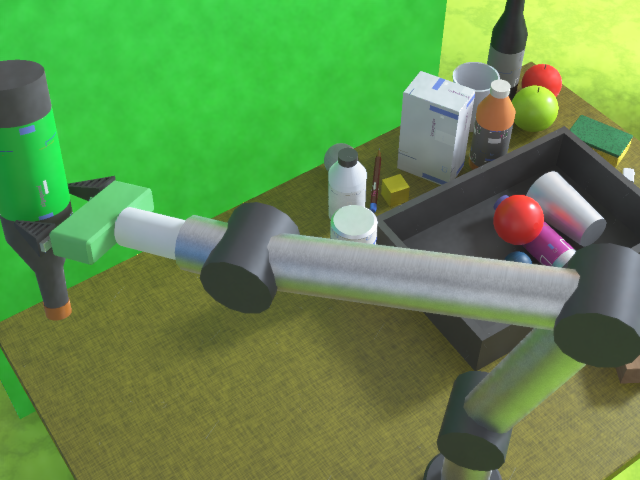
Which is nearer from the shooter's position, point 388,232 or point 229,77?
point 388,232

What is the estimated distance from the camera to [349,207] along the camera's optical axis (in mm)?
1317

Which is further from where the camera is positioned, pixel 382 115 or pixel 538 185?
pixel 382 115

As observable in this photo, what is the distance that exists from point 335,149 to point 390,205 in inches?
5.02

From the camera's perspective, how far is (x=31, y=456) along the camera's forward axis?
6.160 ft

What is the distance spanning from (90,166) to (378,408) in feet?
2.285

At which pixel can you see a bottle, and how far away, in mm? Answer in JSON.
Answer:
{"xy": [346, 181], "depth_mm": 1385}

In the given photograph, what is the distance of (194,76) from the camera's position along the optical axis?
1611 millimetres

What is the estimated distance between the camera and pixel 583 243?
4.548 ft

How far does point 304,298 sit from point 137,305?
246 millimetres

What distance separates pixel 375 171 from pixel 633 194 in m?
0.407

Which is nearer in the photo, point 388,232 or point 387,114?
point 388,232

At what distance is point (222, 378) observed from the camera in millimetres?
1273

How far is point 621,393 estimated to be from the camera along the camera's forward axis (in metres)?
1.254

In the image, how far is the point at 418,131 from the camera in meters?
1.458

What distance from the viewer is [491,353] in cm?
126.6

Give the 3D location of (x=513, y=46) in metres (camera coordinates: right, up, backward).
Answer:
(0.325, 0.325, -1.545)

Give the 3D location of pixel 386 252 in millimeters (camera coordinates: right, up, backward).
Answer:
(62, -12, -852)
